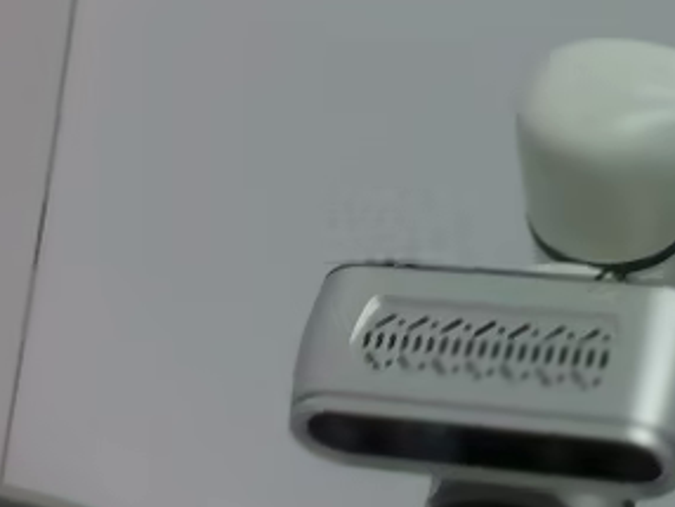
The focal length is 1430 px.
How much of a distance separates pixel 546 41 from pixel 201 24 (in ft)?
0.71

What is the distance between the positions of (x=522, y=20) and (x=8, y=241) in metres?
0.35

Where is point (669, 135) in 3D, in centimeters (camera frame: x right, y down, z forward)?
(9.8, -3.5, 41.7)

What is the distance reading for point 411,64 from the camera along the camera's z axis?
2.867 ft

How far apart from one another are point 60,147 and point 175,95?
8.4cm

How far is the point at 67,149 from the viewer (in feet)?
3.06

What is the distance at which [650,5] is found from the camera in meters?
0.83

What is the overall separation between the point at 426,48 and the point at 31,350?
32.1 cm

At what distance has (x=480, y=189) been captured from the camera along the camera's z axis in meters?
0.87

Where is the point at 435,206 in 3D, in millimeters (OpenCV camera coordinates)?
(60, -29, 875)

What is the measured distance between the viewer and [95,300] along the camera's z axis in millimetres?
935

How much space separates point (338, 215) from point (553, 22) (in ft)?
0.58

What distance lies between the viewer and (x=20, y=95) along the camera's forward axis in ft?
2.93

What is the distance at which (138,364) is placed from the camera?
93.0 cm

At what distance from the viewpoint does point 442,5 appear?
86.7 centimetres

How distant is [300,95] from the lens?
2.928 feet

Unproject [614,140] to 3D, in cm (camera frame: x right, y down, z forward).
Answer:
(8.1, -3.3, 41.7)

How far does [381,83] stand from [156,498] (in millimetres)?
301
